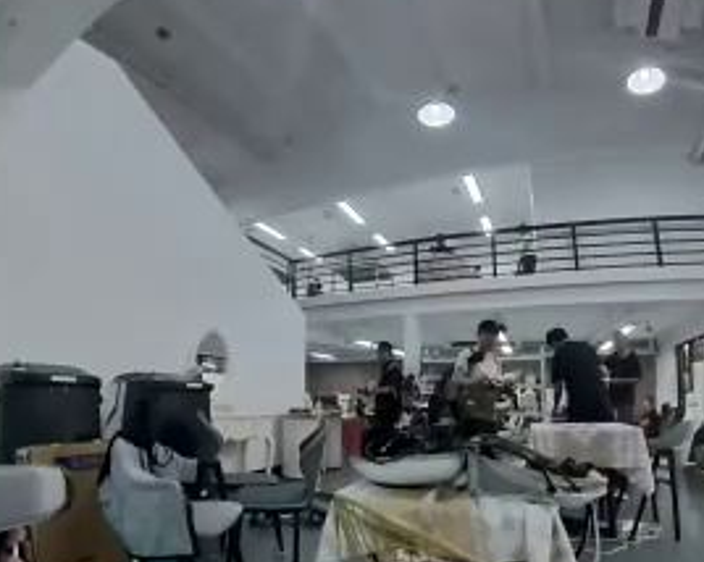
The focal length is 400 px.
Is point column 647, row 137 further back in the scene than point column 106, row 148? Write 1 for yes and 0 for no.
1
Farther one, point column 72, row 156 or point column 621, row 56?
Point column 621, row 56.
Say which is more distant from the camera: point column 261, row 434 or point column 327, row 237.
Point column 327, row 237.
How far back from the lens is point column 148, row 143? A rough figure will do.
3.3 m.
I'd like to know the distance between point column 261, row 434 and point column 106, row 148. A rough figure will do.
2.9 m.
